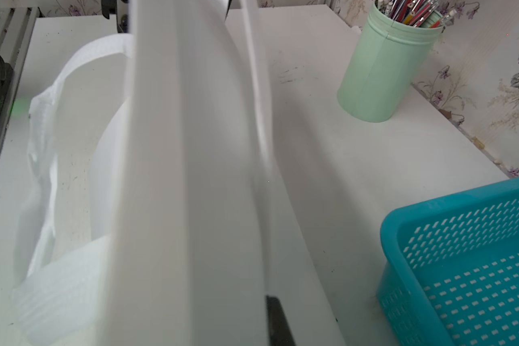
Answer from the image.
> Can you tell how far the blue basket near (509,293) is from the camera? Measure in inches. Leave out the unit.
12.3
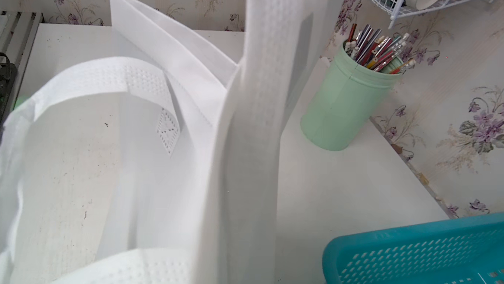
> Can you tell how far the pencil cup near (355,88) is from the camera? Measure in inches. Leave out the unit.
15.2
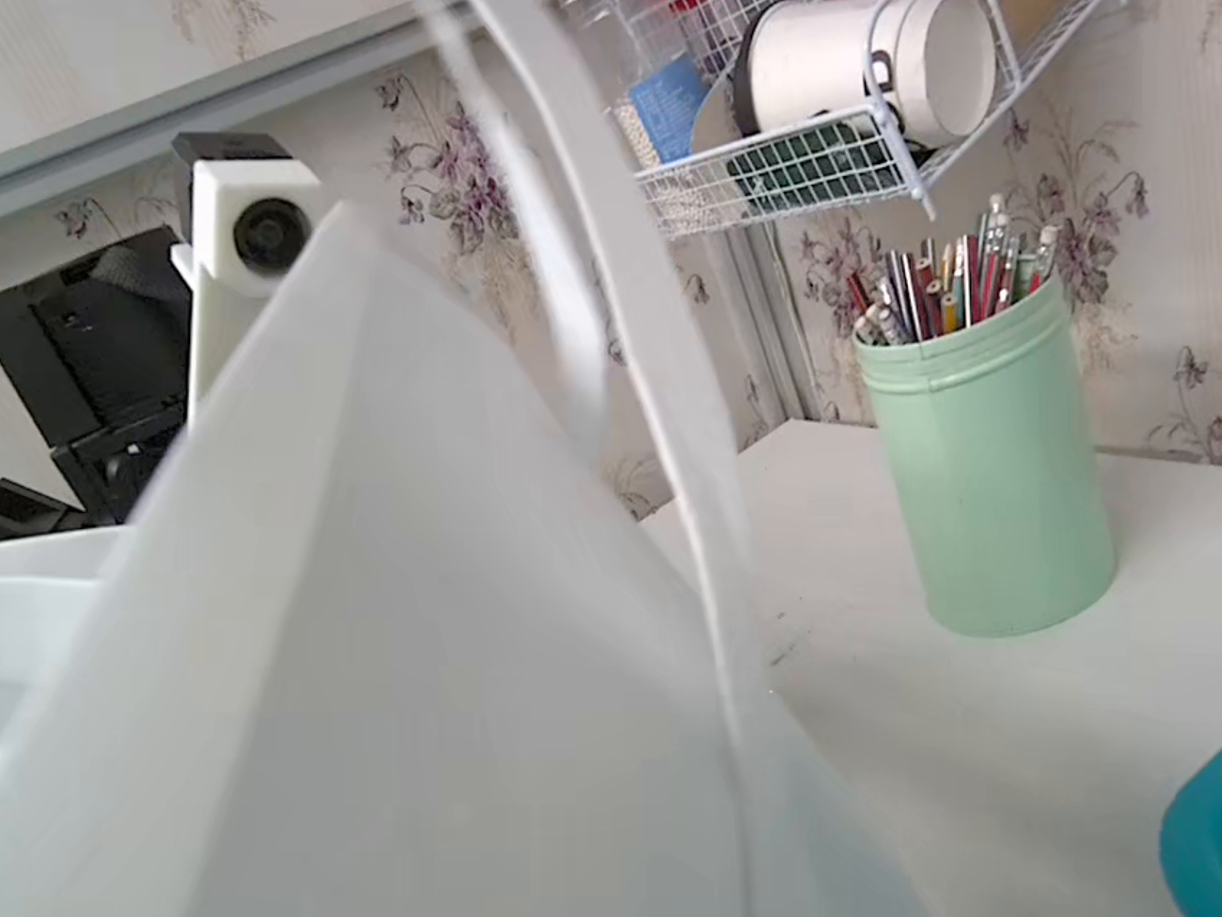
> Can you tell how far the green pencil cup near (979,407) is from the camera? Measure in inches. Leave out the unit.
17.8
